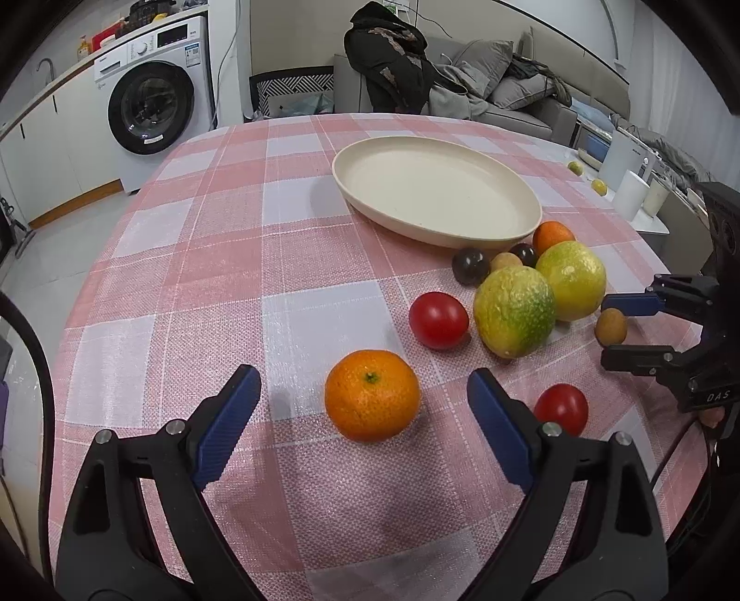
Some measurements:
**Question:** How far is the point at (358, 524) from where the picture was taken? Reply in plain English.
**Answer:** Depth: 8.8 cm.

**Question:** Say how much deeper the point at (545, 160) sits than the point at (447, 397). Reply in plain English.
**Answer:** The point at (545, 160) is farther by 26.5 cm.

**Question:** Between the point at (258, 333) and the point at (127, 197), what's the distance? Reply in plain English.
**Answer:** Roughly 165.9 cm.

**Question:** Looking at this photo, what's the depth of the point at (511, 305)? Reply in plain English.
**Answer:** Roughly 12.3 cm.

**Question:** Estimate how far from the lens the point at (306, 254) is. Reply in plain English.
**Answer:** Roughly 19.2 cm from the viewpoint.

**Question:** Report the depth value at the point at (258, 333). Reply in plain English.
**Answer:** It's 14.8 cm away.

